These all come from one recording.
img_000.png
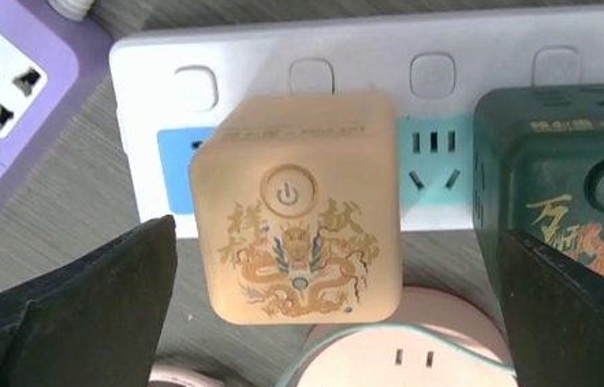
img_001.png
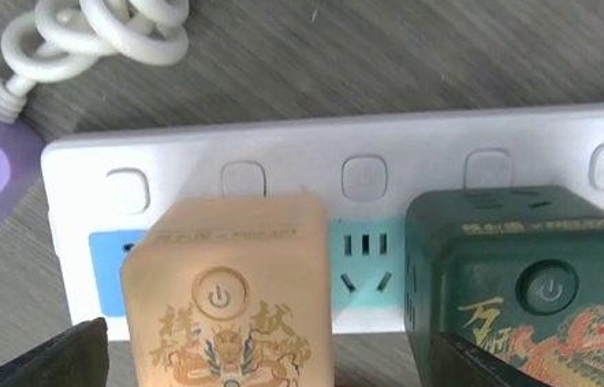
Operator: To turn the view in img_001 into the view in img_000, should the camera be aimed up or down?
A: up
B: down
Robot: B
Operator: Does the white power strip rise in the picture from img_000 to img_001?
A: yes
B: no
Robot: B
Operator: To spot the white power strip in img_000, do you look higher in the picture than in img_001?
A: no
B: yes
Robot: B
